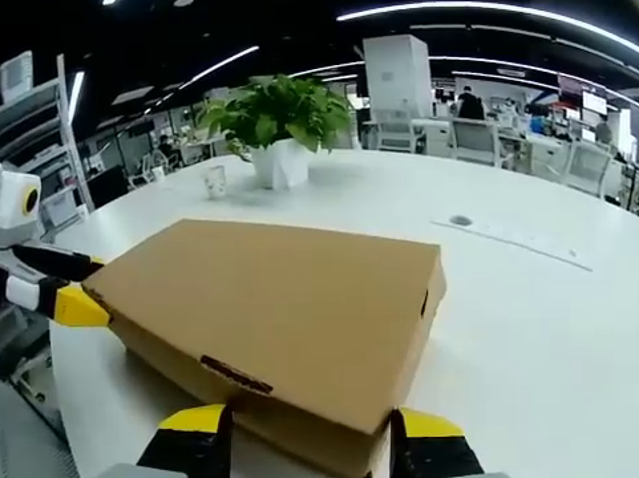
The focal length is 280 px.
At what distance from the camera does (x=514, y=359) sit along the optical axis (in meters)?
0.187

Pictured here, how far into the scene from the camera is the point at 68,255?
0.207 meters

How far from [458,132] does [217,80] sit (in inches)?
209.32

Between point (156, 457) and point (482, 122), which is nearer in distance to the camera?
point (156, 457)

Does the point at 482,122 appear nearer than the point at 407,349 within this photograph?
No

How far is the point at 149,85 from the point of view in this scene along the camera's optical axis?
4374 mm

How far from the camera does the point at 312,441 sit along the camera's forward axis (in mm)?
88

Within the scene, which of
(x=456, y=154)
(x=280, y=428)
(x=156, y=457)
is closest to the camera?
(x=156, y=457)

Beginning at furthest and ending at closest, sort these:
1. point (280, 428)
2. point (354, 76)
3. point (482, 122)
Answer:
1. point (354, 76)
2. point (482, 122)
3. point (280, 428)

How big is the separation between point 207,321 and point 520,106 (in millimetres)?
6858

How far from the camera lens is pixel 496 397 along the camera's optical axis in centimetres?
16.0

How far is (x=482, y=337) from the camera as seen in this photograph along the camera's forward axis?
8.56 inches

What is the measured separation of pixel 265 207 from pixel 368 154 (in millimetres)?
623

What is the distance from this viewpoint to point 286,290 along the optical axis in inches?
5.55

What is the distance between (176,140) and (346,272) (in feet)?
20.453

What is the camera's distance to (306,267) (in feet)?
0.521

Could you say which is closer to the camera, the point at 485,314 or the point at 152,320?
the point at 152,320

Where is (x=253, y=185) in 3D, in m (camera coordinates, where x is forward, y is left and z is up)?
(0.808, 0.194, 0.163)

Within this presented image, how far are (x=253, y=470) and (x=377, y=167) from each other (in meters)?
0.830

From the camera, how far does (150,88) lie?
4.489 metres

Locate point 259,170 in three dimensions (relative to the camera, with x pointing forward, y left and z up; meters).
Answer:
(0.714, 0.154, 0.182)

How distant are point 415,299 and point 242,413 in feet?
0.317

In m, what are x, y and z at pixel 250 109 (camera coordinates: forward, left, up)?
(0.592, 0.155, 0.306)
